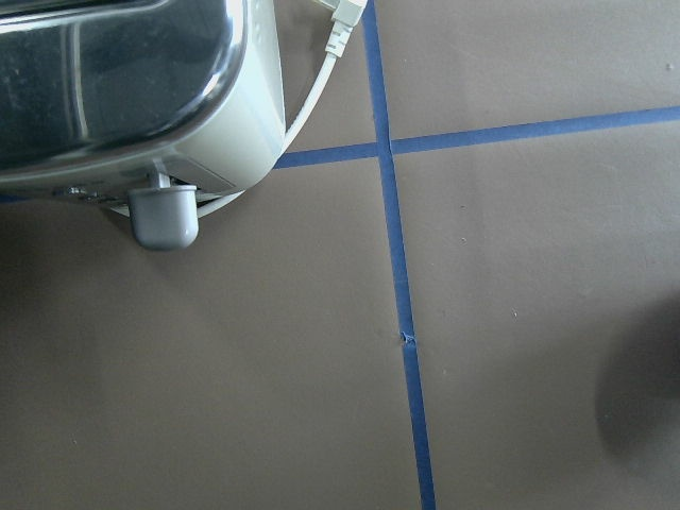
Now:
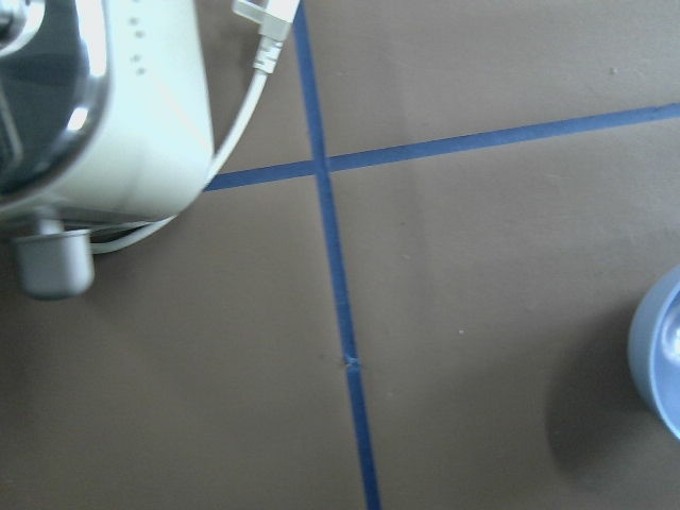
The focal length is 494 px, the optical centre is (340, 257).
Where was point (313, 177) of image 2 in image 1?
[377, 159]
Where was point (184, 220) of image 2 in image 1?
[252, 196]
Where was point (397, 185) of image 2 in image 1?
[458, 169]
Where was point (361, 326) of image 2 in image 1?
[418, 305]
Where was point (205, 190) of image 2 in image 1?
[273, 168]
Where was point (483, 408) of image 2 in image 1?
[535, 390]
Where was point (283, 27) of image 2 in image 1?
[357, 11]
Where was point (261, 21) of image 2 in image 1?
[336, 6]
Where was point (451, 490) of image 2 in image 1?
[500, 469]
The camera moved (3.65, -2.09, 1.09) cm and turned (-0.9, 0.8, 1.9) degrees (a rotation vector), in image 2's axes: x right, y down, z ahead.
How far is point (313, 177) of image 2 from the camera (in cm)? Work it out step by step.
In image 1: (377, 159)
Lens distortion: small
Without the rotation = (377, 159) rotated by (0.9, -0.8, -1.9) degrees = (367, 150)
Shift in x = 367 - 313 = 54 px
Pixels from centre = 367 - 340 = 27 px
Depth = (focal length * move right - pixels from centre * move ahead) / shift = (494 * 3.65 - 27 * 1.09) / 54 = (1803.1 - 29.43) / 54 = 1773.67 / 54 = 32.8 cm
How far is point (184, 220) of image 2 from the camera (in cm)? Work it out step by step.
In image 1: (252, 196)
Lens distortion: small
Without the rotation = (252, 196) rotated by (0.9, -0.8, -1.9) degrees = (243, 191)
Shift in x = 243 - 184 = 59 px
Pixels from centre = 243 - 340 = -97 px
Depth = (focal length * move right - pixels from centre * move ahead) / shift = (494 * 3.65 - (-97) * 1.09) / 59 = (1803.1 - (-105.73)) / 59 = 1908.83 / 59 = 32.4 cm
